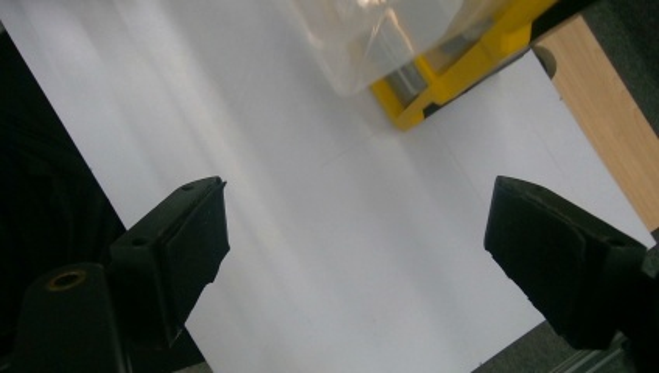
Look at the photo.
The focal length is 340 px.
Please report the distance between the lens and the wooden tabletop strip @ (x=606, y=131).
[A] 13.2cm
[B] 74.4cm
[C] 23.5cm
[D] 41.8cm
D
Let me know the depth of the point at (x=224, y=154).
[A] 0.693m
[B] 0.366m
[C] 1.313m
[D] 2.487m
B
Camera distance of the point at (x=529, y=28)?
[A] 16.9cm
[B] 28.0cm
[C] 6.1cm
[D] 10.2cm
A
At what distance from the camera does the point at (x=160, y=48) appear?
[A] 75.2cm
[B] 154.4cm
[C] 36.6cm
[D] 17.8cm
C
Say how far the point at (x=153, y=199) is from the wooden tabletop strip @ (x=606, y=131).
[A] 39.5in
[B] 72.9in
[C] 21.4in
C
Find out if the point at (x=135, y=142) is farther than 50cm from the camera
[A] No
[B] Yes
A
